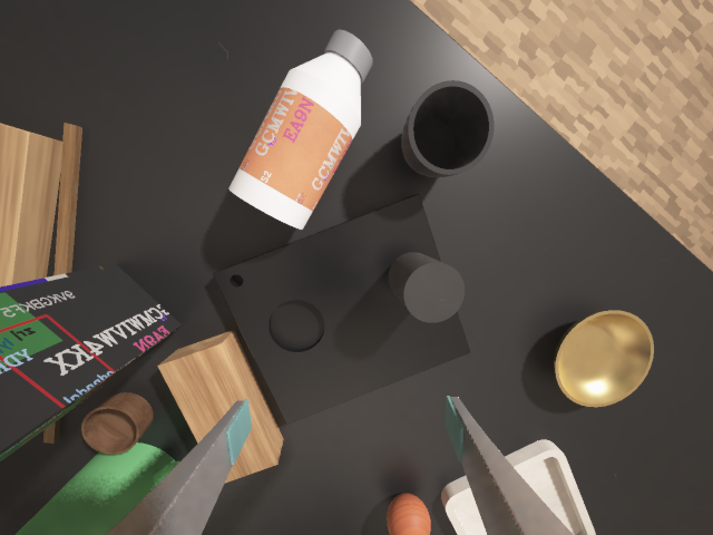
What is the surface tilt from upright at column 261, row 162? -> Roughly 66°
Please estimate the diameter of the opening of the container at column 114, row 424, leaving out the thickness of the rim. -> Roughly 3.9 cm
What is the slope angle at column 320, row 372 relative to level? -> Roughly 0°
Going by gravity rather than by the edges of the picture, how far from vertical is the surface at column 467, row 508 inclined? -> Roughly 90°
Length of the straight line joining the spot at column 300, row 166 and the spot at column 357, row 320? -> Roughly 12.4 cm
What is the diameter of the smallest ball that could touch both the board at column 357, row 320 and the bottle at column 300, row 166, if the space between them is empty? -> Roughly 0.8 cm
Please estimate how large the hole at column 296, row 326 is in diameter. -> Roughly 4.4 cm
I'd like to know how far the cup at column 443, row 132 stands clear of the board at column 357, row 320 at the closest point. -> Roughly 1.3 cm
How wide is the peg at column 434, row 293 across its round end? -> Roughly 3.9 cm
